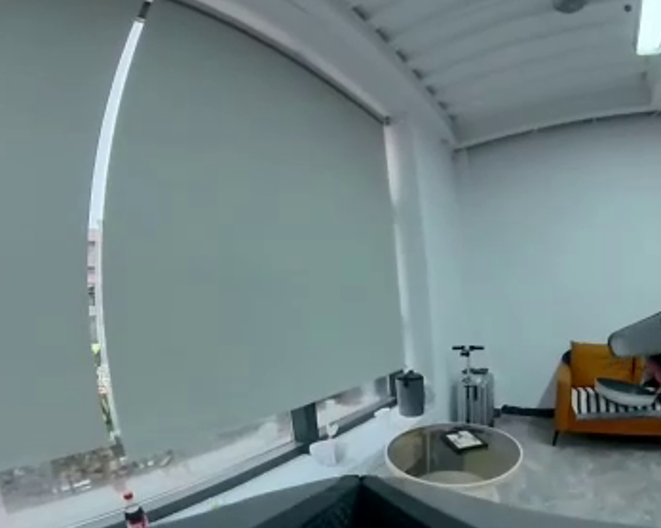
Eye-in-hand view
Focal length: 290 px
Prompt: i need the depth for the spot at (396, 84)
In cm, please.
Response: approximately 202.2 cm

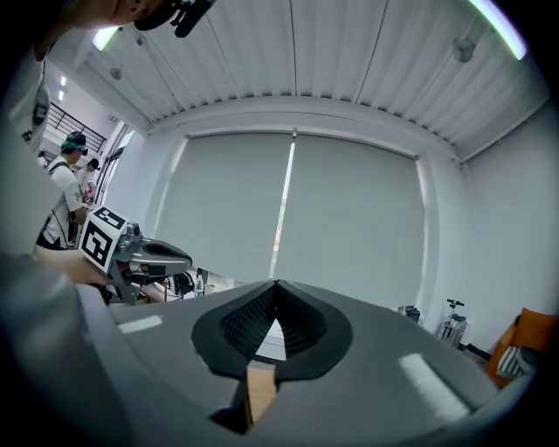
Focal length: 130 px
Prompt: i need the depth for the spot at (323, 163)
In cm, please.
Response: approximately 140.0 cm

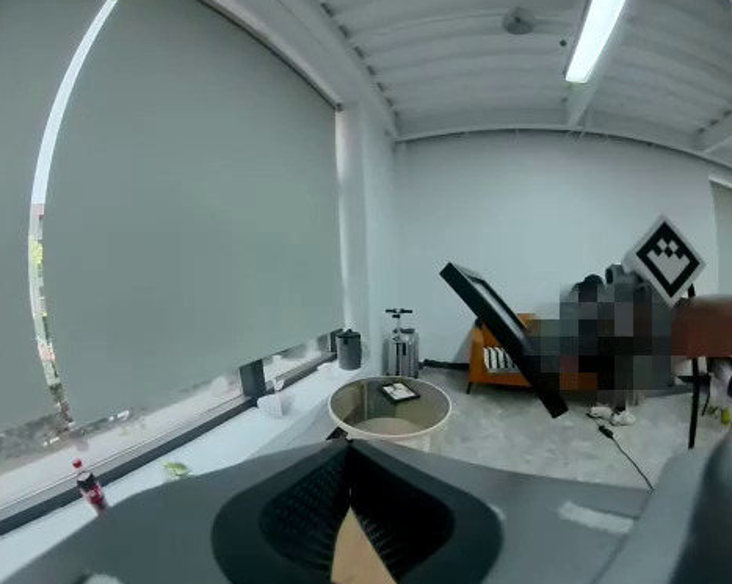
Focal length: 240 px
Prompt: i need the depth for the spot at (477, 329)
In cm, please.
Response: approximately 244.6 cm

